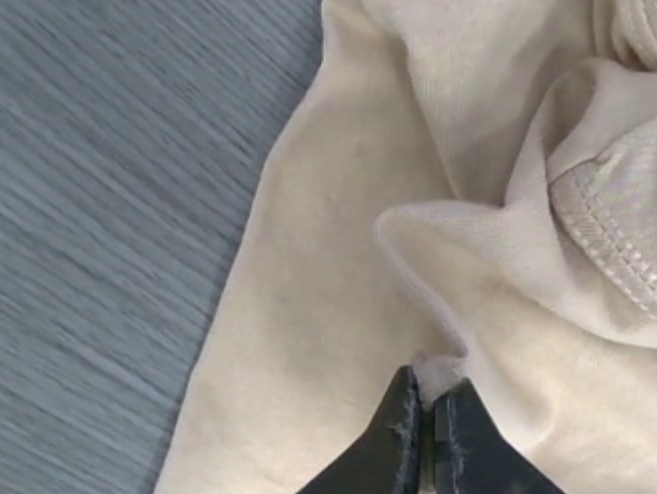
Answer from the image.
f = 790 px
What is the depth value of the spot at (510, 257) (cm)? Number only.
16.3

So which is further, the spot at (444, 425) or the spot at (68, 55)?
spot at (68, 55)

Report the depth value at the spot at (372, 335). (Unit: cm) Number only.
19.6

So how far away from us is the spot at (266, 399) in this picture (cm)? Number only.
19.9

